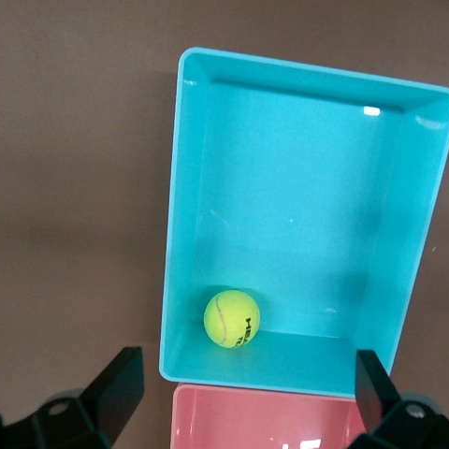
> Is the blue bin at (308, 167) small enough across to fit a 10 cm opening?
no
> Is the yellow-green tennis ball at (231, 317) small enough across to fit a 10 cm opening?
yes
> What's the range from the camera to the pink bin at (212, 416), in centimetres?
50.3
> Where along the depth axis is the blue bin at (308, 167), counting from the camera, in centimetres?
41.9
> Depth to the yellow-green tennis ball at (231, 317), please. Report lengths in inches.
15.8
